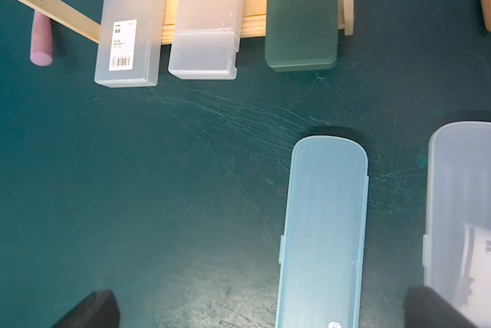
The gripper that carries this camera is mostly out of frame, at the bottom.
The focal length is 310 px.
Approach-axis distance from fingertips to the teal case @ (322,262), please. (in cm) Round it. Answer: Approximately 15 centimeters.
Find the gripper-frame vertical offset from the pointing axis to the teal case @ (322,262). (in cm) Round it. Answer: It's 14 centimeters down in the gripper's frame.
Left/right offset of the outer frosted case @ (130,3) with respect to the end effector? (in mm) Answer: That's 147 millimeters left.
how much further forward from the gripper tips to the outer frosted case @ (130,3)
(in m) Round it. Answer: 0.33 meters along the approach axis.
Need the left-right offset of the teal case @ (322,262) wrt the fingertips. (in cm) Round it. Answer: 6 centimeters right, more or less.
